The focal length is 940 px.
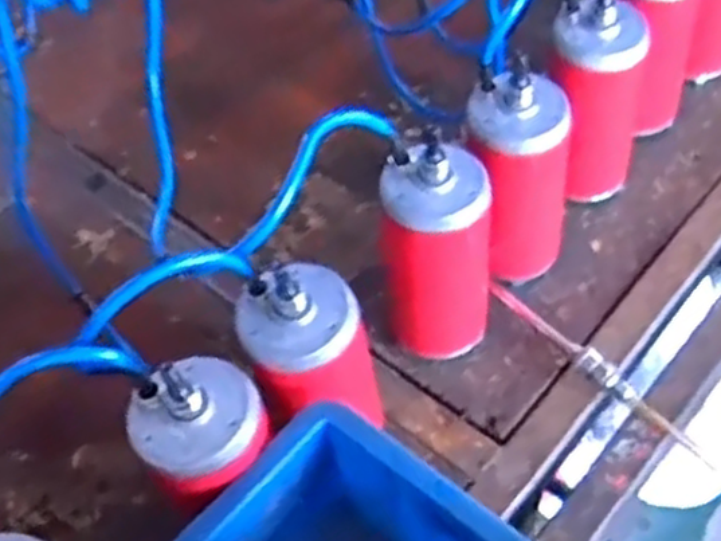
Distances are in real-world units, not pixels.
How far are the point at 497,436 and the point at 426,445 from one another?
5.5 centimetres

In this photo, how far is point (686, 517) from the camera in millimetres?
1416

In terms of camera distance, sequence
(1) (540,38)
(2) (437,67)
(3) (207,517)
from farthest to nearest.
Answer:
(2) (437,67) → (1) (540,38) → (3) (207,517)

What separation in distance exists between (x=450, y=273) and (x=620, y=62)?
20.7 cm

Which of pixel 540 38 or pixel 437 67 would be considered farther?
pixel 437 67

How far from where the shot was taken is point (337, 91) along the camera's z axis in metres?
0.961

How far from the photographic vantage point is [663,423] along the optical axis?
70.3 cm

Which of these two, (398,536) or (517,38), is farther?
(517,38)

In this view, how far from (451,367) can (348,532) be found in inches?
7.33

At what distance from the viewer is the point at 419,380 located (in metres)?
0.749

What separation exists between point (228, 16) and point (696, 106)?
482 millimetres

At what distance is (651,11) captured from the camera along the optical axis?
0.762 m

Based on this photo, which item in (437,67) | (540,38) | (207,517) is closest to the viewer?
(207,517)

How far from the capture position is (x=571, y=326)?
2.570 feet

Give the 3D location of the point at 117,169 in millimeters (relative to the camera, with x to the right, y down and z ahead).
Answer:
(-217, -91, 903)

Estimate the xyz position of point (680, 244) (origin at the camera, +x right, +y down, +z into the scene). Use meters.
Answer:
(0.280, -0.023, 0.799)

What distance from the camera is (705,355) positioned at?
744 mm

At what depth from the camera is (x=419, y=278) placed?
2.288ft

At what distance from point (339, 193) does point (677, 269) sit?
308 mm

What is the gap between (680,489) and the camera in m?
1.133

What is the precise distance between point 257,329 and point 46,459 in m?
0.261

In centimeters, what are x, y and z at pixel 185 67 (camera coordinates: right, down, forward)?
(-16.6, -19.7, 96.4)
